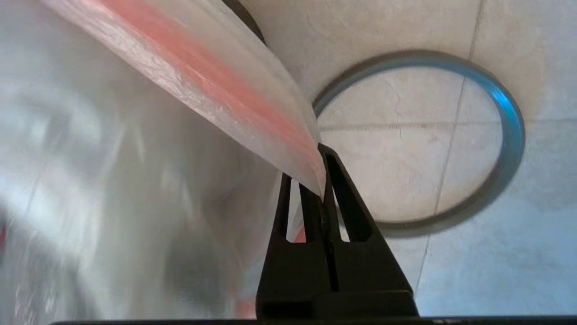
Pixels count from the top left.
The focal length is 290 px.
> Say whether the spot at pixel x=514, y=144 is located less than 20 centimetres from the camera that shot this.
no
> Please identify which of the spot at pixel x=401, y=155 and the spot at pixel x=433, y=39 is nearest the camera.
the spot at pixel x=433, y=39
> What is the Euclidean distance between the spot at pixel x=471, y=107 and the spot at pixel x=514, y=144?
6.8 centimetres
> Calculate the distance from the spot at pixel x=433, y=39 to the spot at pixel x=401, y=155.
13.7 centimetres
